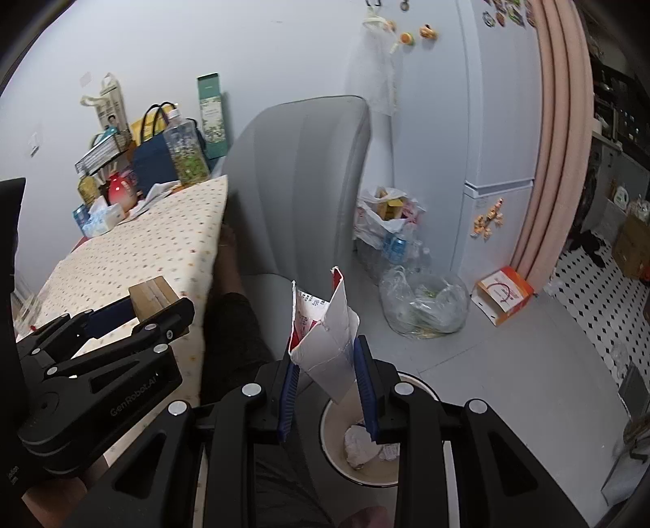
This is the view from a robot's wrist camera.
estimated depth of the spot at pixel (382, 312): 110.3 cm
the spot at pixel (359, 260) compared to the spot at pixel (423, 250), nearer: the spot at pixel (423, 250)
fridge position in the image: (499, 122)
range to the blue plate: no blue plate in view
